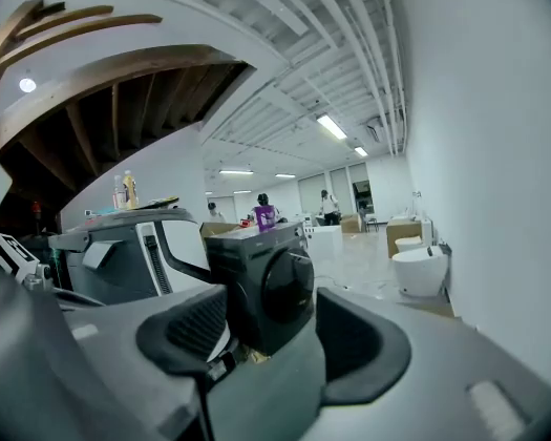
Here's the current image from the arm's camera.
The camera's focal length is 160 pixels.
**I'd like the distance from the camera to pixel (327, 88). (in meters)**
about 1.804 meters

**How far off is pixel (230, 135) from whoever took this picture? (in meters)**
about 2.848 meters

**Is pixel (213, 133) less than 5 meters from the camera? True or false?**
true

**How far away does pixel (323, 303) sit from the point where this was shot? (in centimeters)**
about 8.4 centimeters

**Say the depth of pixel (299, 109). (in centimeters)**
about 217.0 centimeters

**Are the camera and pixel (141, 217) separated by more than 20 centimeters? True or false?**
true

